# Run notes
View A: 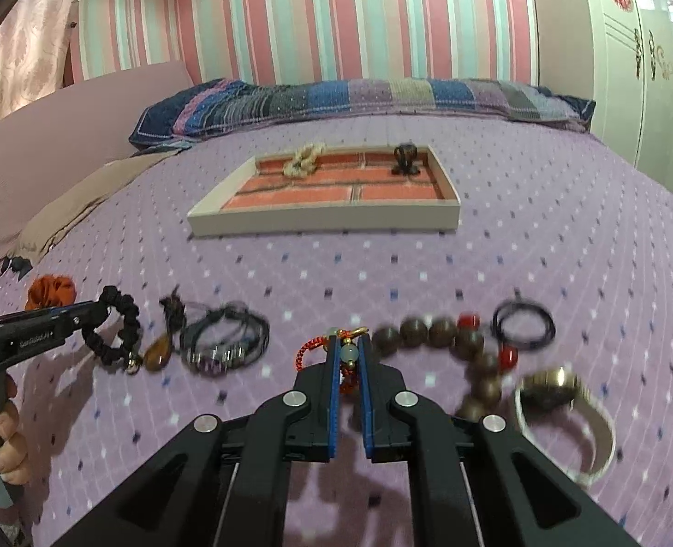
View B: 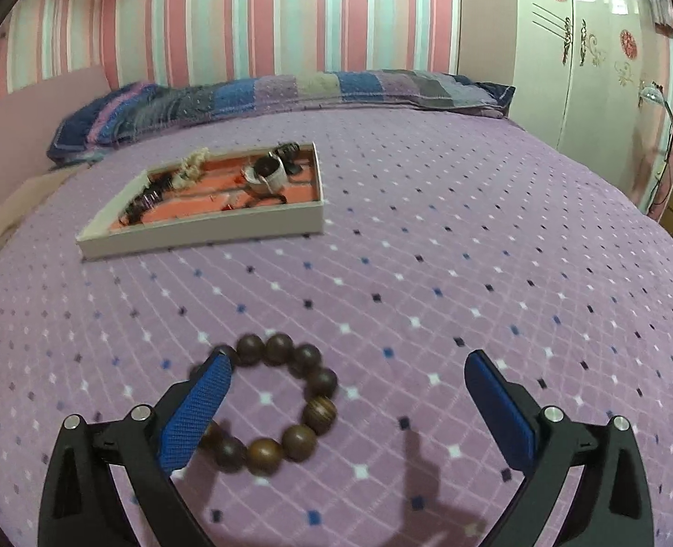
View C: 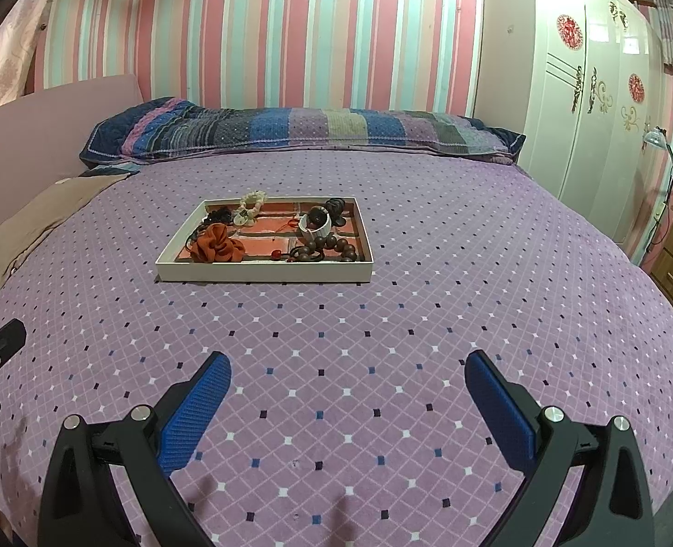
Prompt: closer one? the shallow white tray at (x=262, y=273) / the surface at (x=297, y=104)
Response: the shallow white tray at (x=262, y=273)

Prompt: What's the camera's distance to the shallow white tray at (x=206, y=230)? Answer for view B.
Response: 27.9cm

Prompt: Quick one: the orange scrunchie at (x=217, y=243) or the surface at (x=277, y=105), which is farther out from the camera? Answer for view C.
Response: the surface at (x=277, y=105)

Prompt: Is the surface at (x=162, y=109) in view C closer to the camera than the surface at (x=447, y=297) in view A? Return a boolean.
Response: false

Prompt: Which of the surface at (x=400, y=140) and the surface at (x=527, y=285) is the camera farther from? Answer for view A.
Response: the surface at (x=400, y=140)

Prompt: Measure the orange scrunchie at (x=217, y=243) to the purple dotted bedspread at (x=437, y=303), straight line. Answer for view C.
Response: 32.9cm

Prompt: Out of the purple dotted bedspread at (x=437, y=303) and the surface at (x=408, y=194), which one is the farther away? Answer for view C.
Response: the surface at (x=408, y=194)

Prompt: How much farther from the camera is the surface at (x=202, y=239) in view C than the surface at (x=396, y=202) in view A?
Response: 8.5cm

